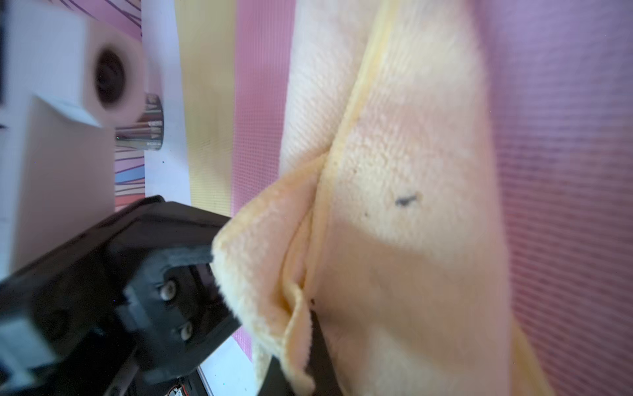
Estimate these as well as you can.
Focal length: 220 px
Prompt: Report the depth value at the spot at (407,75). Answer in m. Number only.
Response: 0.061

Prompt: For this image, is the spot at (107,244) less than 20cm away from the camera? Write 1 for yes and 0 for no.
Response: 1

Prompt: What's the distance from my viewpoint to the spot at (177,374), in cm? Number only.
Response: 11.1

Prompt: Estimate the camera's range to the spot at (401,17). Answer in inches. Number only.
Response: 2.5

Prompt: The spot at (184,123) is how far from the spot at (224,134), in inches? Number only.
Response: 4.4

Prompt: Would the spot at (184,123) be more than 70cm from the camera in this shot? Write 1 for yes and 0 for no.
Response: 0

